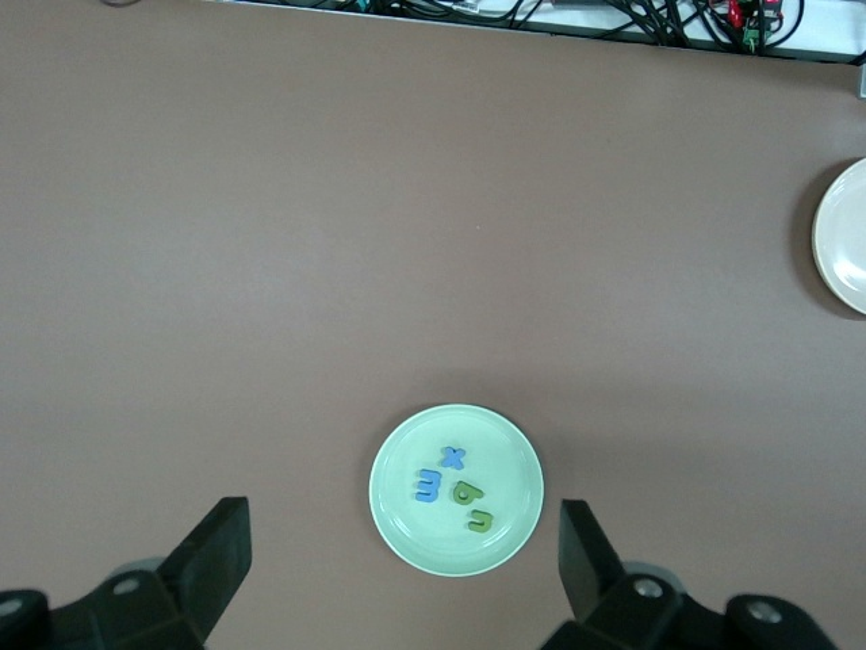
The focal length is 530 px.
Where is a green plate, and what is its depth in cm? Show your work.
Position in the image: (517, 467)
Edge pixels: (368, 490), (543, 490)
Apparent span = 543 - 368 = 175 px
Actual span ≈ 20.1 cm
Distance from the camera = focal length · actual span / apparent span = 530 · 20.1 / 175 = 60.9 cm
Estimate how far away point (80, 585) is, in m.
0.612
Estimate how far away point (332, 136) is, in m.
0.614
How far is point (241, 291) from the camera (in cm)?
61.3
